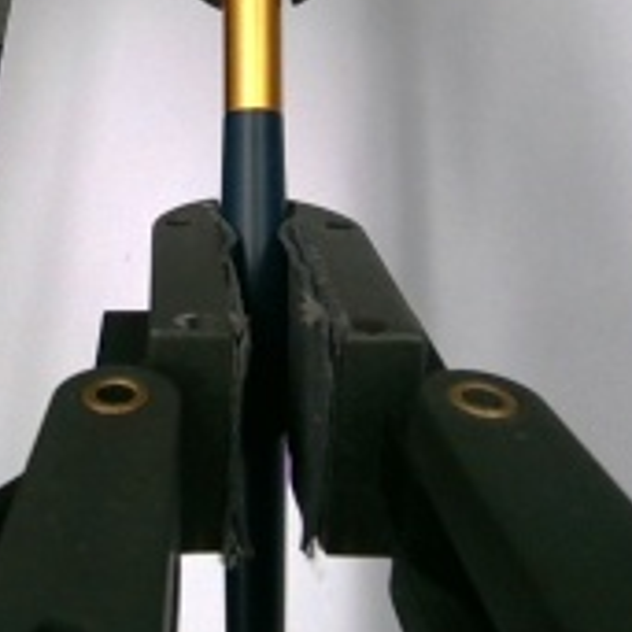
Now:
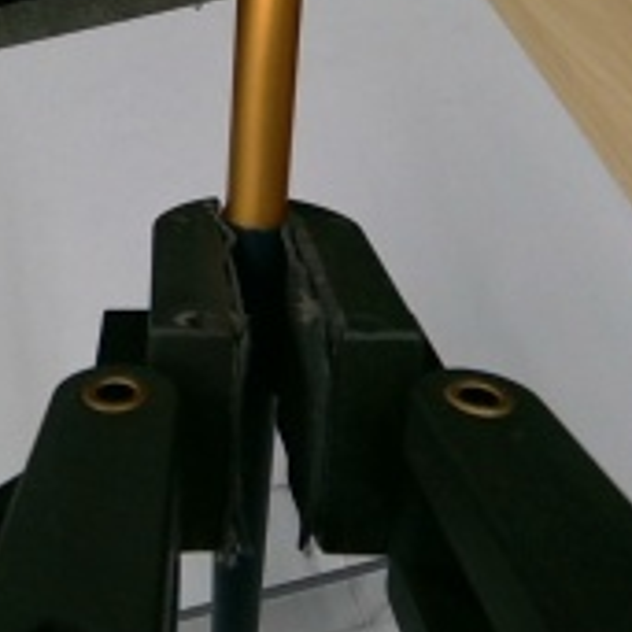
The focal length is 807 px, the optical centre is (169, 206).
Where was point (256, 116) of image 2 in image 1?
moved
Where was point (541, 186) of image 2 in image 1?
out of view
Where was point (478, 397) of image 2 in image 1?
on the gripper
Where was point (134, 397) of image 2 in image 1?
on the gripper
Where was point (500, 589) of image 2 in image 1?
on the gripper
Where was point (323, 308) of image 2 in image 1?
on the gripper
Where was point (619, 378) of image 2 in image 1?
out of view
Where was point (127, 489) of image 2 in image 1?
on the gripper
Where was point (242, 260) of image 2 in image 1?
on the gripper
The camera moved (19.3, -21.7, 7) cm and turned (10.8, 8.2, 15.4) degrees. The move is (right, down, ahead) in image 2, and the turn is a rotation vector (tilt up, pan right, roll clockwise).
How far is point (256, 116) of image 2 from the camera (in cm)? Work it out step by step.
In image 1: it moved, so can't triangulate
Estimated depth: about 8.9 cm
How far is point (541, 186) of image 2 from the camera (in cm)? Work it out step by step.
In image 1: out of view, so can't triangulate
Estimated depth: about 30.3 cm
